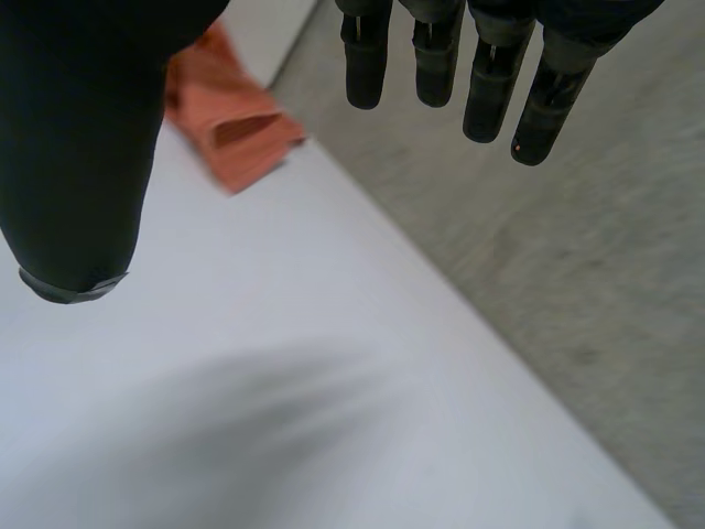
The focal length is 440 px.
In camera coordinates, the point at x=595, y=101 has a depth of 57cm.
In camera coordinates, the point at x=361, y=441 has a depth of 31cm.
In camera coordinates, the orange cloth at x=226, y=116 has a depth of 51cm.
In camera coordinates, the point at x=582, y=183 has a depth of 58cm.
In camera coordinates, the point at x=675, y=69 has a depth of 52cm.
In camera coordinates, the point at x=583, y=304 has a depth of 58cm.
